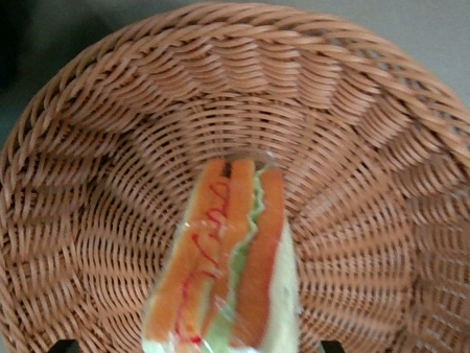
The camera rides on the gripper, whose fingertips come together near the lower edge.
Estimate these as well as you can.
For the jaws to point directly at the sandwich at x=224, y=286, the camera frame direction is up.
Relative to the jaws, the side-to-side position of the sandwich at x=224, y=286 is 0.3 inches to the right.
